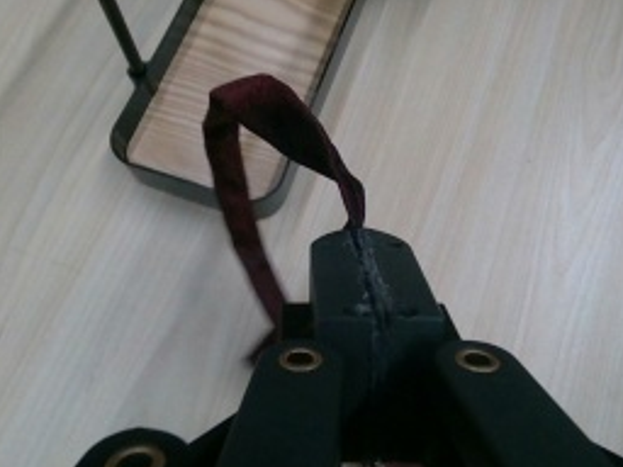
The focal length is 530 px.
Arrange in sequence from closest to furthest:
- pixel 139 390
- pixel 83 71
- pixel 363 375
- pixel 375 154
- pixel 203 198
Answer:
pixel 363 375
pixel 139 390
pixel 203 198
pixel 375 154
pixel 83 71

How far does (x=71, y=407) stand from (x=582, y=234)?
0.957ft

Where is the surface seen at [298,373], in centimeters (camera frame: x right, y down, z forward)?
(-0.2, 1.9, 7.2)

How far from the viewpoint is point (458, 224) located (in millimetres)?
300

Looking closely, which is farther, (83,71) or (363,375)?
(83,71)

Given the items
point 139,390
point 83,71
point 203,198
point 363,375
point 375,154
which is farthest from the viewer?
point 83,71

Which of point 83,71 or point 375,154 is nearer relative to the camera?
point 375,154

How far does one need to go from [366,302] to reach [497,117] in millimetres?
267

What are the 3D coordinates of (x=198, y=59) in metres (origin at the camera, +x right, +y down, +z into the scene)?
(-0.069, -0.106, 0.324)

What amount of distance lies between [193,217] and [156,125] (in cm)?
5.9

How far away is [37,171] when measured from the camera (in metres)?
0.312

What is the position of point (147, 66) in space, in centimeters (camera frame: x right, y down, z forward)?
(-9.3, -9.5, 30.1)

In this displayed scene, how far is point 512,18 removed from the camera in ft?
1.133

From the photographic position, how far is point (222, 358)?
0.907 ft

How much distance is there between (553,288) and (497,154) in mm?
84

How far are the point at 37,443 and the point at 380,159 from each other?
0.239 meters

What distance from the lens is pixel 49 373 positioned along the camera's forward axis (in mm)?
275

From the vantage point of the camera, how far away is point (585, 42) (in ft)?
1.110

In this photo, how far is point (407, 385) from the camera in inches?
3.34

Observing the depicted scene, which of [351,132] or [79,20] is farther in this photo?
[79,20]

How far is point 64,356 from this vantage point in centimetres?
27.7

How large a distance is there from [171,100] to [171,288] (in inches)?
4.41

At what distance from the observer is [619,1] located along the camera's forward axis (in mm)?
348
